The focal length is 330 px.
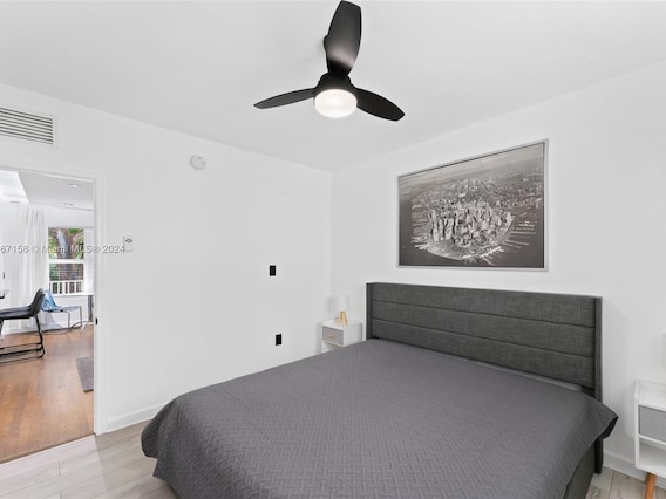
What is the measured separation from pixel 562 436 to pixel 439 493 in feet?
2.59

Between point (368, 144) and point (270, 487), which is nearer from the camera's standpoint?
point (270, 487)

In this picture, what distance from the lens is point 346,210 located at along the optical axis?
3.97 metres

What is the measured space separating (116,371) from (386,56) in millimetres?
3001

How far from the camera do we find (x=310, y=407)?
5.76 ft

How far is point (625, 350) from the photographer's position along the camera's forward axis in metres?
1.95

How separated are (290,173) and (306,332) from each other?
1887 millimetres

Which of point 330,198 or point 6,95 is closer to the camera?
point 6,95

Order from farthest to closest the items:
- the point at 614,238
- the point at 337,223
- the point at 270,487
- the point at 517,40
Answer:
the point at 337,223 → the point at 614,238 → the point at 517,40 → the point at 270,487

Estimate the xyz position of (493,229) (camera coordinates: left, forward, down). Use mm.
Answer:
(-1292, 2560, -165)

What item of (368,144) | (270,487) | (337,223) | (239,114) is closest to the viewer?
(270,487)

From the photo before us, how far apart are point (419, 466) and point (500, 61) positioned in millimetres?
2131

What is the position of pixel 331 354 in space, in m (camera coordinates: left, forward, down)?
(0.01, 2.70, 0.87)

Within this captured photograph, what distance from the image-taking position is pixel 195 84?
7.24ft

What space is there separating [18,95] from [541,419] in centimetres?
377

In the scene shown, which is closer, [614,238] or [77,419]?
[614,238]

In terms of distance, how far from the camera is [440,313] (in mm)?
2802

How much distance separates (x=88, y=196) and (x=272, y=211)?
12.8 ft

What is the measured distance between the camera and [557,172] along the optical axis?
2.25 meters

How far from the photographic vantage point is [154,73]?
2079mm

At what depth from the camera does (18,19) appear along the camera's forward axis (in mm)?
1661

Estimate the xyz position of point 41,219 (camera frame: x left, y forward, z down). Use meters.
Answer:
(5.26, 6.20, -0.54)

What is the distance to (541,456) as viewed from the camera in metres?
1.31
